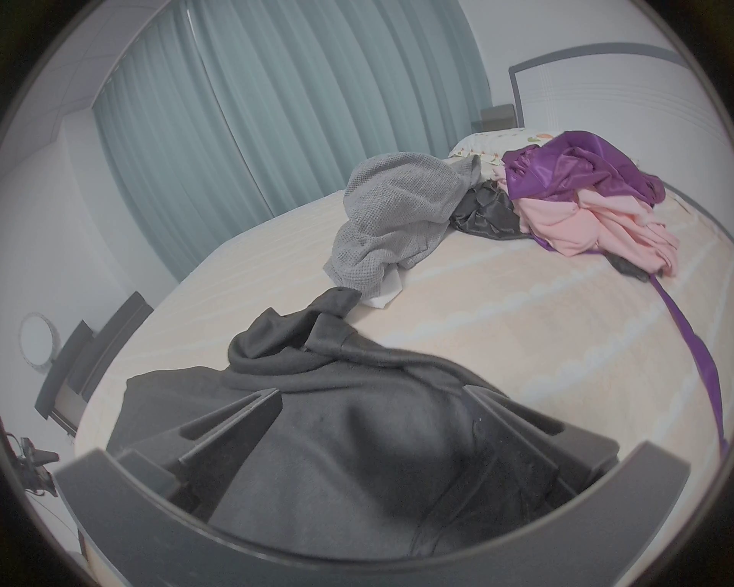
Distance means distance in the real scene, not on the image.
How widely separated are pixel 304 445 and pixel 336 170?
4.639 ft

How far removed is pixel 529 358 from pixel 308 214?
78.4cm

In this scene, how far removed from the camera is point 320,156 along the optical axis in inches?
43.85

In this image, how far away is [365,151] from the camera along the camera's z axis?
1.103 meters

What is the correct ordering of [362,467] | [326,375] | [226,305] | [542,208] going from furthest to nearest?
1. [226,305]
2. [542,208]
3. [326,375]
4. [362,467]

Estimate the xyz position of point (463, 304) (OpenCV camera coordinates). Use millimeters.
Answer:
(88, 10, 170)

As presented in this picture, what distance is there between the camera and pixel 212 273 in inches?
23.57

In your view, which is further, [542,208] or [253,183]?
[253,183]

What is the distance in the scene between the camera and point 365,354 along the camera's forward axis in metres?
0.135

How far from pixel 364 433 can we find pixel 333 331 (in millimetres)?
76

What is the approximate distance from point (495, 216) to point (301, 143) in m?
1.337

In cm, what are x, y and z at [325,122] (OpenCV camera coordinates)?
(-25.4, -106.2, 97.8)

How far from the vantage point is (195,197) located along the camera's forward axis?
122.2cm

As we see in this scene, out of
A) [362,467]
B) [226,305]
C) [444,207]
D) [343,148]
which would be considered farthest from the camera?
[343,148]

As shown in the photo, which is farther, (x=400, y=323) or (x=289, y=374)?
(x=400, y=323)

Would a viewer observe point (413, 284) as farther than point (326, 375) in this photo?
Yes

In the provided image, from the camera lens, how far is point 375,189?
0.694 feet

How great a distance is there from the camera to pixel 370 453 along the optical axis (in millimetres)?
99

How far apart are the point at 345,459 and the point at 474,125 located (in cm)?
167.3

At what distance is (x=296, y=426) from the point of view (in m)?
0.123

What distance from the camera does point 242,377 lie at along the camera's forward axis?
0.493 feet

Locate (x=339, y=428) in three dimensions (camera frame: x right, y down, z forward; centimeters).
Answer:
(-1.8, 8.9, 11.5)

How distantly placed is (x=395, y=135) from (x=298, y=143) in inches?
24.37
